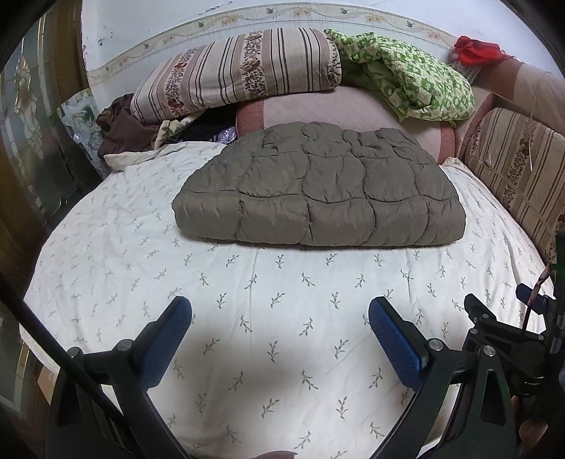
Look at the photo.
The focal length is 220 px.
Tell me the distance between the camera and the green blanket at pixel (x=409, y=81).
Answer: 426 mm.
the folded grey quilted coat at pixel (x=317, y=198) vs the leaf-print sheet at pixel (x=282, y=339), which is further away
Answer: The folded grey quilted coat.
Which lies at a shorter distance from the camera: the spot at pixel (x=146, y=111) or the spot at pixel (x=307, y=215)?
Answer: The spot at pixel (x=307, y=215).
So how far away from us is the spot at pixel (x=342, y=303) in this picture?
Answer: 278 mm.
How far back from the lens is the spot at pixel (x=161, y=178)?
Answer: 564 mm.
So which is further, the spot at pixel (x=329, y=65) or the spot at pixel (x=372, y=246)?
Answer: The spot at pixel (x=329, y=65).
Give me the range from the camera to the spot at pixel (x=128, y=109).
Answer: 585 mm.
